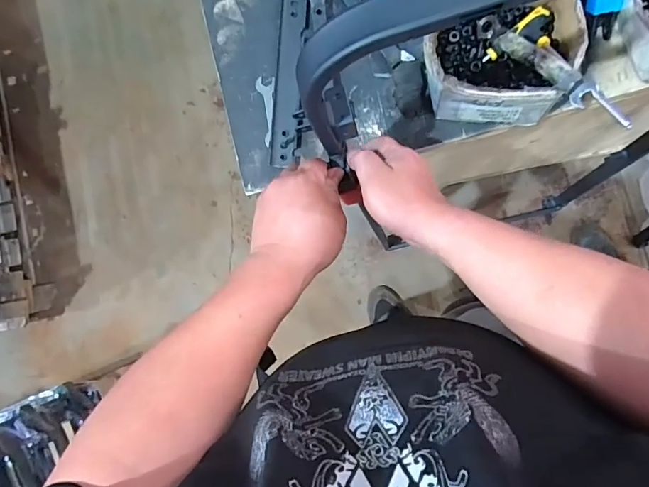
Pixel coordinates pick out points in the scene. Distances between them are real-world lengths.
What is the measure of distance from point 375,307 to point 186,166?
78.8cm

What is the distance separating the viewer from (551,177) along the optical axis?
4.343 feet

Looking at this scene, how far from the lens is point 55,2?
1.63m

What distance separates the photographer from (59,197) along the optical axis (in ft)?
5.08

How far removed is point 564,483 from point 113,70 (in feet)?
5.80

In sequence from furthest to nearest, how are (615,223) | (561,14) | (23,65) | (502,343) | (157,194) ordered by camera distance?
(23,65) > (157,194) > (615,223) > (561,14) > (502,343)

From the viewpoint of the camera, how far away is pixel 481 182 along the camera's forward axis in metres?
1.36

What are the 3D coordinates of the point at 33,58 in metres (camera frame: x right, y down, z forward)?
(-1.112, -0.706, 1.697)

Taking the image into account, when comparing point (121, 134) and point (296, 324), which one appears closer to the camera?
point (296, 324)

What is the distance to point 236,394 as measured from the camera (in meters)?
0.36

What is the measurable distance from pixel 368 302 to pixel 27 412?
3.043ft

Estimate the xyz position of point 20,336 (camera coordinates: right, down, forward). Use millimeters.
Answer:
(-1036, 315, 1514)

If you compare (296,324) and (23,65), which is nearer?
(296,324)

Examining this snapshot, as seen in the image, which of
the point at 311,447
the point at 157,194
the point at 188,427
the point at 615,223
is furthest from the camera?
the point at 157,194

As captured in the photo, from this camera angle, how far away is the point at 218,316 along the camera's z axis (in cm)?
35.6

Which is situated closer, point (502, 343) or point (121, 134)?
point (502, 343)

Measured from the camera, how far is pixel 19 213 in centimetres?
151.2

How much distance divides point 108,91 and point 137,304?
76.3cm

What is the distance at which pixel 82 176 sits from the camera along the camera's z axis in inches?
60.92

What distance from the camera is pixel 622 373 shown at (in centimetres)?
28.9

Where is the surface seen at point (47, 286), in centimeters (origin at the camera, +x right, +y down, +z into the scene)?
(-93.8, 14.5, 150.5)

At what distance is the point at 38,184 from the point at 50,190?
42 mm

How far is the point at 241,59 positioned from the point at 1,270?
125.9 cm
